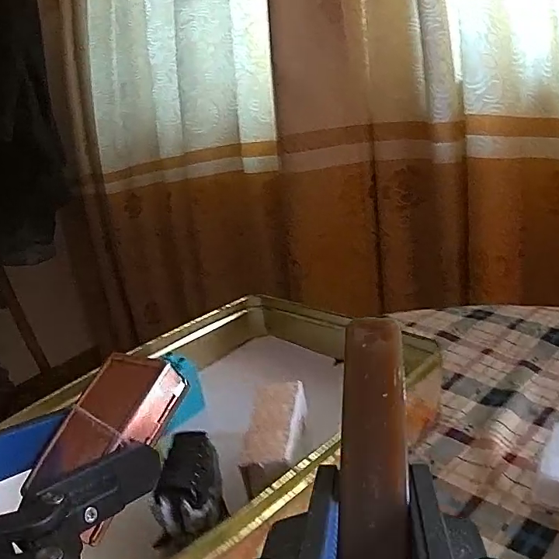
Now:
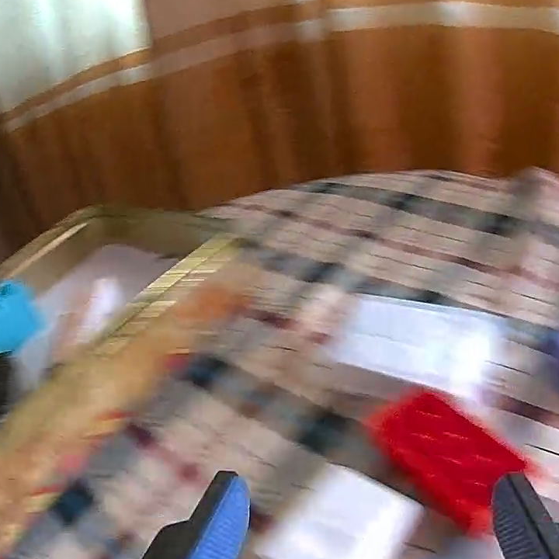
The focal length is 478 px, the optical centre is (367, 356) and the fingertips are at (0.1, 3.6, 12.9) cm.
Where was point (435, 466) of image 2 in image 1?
out of view
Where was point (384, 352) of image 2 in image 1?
out of view
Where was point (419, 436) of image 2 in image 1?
out of view
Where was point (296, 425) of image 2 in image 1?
[506, 533]
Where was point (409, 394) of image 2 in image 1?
out of view
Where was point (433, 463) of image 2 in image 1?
out of view
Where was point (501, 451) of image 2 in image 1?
out of view
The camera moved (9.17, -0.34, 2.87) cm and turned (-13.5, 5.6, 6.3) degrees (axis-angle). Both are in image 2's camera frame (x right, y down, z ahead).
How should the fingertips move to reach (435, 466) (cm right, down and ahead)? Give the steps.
Same point in image 1: out of view, so can't triangulate
Estimated depth ≈ 17.6 cm
Right of the camera = (x - centre x) * depth / focal length = (435 - 367) * 17.6 / 478 = 2.5 cm
Down from the camera = (y - centre y) * depth / focal length = (466 - 356) * 17.6 / 478 = 4.1 cm
Offset = (right, down, depth) - fingertips = (2.5, 4.1, 17.6) - (0.1, 3.6, 12.9) = (2.4, 0.5, 4.7) cm
Between the fingers? no
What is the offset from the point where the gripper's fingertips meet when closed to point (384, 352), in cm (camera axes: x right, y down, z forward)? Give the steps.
Same point in image 1: out of view, so can't triangulate
Estimated depth ≈ 22.5 cm
Right of the camera = (x - centre x) * depth / focal length = (384 - 367) * 22.5 / 478 = 0.8 cm
Down from the camera = (y - centre y) * depth / focal length = (352 - 356) * 22.5 / 478 = -0.2 cm
Offset = (right, down, depth) - fingertips = (0.8, -0.2, 22.5) - (0.1, 3.6, 12.9) = (0.7, -3.8, 9.6) cm
Between the fingers? no
